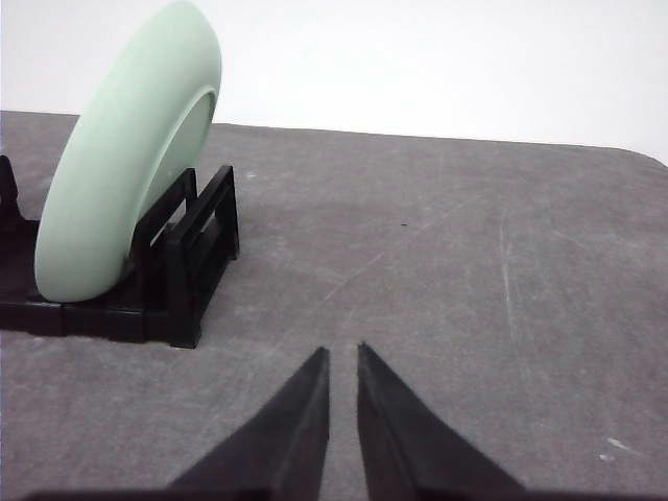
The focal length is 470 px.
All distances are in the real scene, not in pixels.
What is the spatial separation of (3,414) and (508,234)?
40.9cm

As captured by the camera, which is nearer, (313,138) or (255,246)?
(255,246)

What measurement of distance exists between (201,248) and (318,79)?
0.429 meters

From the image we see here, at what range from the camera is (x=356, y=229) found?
17.59 inches

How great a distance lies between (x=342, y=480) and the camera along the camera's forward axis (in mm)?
228

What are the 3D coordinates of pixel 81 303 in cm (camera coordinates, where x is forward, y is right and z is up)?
(29.4, -16.2, -3.4)

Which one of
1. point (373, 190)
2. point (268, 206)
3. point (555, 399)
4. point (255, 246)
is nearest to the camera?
point (555, 399)

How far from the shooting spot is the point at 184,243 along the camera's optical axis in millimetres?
272

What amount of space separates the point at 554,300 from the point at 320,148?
1.220 feet

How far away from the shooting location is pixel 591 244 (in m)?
0.443

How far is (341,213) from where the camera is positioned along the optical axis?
0.474 metres

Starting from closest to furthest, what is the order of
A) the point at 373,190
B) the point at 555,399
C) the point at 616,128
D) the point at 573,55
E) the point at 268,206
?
the point at 555,399
the point at 268,206
the point at 373,190
the point at 573,55
the point at 616,128

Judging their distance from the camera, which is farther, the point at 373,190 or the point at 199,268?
the point at 373,190

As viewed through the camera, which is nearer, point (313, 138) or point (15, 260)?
point (15, 260)

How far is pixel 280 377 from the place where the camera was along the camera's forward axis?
28.3cm

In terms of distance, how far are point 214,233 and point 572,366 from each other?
26.1cm

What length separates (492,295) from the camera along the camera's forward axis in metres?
0.365

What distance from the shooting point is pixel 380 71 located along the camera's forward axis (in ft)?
2.165

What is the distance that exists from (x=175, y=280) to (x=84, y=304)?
67 mm

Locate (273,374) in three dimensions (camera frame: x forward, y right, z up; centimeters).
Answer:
(28.5, -4.2, -7.6)

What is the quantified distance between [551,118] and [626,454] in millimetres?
545

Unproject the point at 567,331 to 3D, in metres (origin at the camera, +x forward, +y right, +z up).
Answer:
(0.333, 0.158, -0.058)

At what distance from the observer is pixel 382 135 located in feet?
2.287
